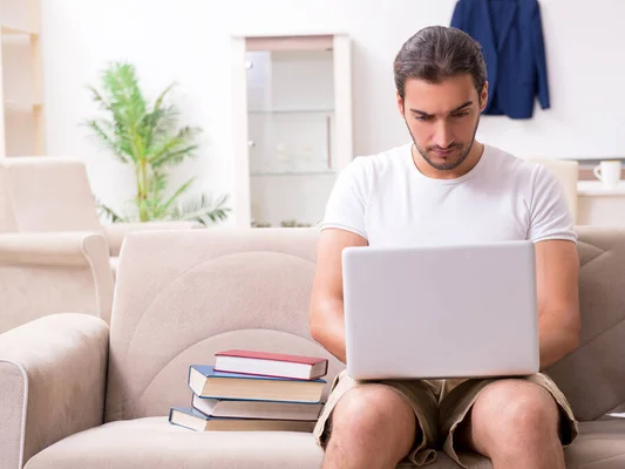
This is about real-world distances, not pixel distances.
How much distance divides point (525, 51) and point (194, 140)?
7.10 ft

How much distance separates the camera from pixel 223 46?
21.6 feet

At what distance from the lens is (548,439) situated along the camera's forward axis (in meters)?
1.68

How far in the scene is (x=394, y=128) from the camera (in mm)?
6549

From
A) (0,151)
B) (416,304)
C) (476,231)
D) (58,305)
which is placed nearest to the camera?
(416,304)

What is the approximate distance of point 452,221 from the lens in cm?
211

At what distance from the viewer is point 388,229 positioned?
2129mm

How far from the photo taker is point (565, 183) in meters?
3.99

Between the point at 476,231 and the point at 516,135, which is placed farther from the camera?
the point at 516,135

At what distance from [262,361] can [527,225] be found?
0.61 metres

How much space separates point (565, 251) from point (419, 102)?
42 centimetres

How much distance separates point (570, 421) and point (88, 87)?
208 inches

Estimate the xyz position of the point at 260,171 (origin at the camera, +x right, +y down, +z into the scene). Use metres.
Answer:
(-0.32, -0.39, 6.32)

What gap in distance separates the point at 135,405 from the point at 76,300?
2.14 metres

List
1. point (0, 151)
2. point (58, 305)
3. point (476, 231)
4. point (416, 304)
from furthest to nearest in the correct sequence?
1. point (0, 151)
2. point (58, 305)
3. point (476, 231)
4. point (416, 304)

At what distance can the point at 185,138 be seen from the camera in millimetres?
6553

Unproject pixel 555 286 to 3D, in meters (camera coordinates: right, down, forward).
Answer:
(0.48, 0.10, 2.03)

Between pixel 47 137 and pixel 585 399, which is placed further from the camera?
pixel 47 137

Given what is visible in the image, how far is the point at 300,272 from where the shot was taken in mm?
2374

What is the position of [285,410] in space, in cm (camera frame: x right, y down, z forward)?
(-6, 36, 210)

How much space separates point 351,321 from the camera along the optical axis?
1713 millimetres

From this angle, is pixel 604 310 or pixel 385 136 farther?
pixel 385 136

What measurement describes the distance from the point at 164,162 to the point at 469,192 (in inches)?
179
